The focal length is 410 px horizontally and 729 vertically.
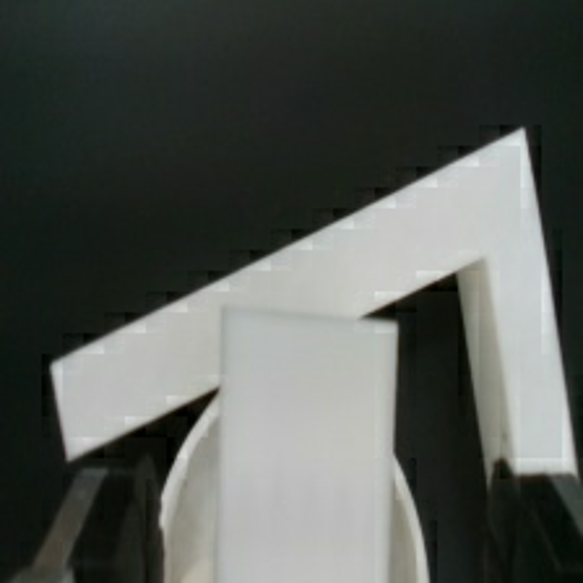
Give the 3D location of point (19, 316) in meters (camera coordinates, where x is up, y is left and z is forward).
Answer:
(-0.007, 0.117, 0.174)

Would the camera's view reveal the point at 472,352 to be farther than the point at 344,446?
Yes

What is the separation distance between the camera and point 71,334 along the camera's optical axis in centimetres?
17.4

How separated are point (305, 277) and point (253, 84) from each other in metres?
0.058

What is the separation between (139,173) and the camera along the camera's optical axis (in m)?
0.172

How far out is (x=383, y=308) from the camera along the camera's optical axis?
0.172 m

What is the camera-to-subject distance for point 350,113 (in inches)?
6.73

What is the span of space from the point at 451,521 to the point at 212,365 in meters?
0.108

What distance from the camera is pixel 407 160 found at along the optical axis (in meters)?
0.171

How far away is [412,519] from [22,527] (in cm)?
16.2

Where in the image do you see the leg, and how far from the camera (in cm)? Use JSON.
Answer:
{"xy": [300, 443], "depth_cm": 8.4}

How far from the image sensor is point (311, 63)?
17.1 centimetres

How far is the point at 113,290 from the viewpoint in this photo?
17.3 centimetres

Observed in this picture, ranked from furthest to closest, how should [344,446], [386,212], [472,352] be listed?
[472,352] → [386,212] → [344,446]

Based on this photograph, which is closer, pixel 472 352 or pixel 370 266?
pixel 370 266

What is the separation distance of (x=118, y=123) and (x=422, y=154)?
0.127 metres

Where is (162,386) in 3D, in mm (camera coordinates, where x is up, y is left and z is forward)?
(-20, 46, 143)

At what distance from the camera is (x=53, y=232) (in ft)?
0.568
